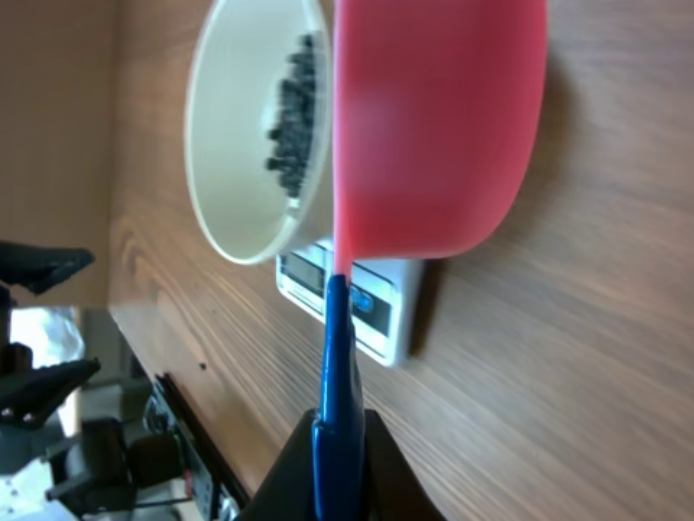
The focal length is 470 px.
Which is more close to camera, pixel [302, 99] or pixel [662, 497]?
pixel [662, 497]
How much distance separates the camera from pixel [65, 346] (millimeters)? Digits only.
1915
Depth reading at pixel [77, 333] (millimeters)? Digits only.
1942
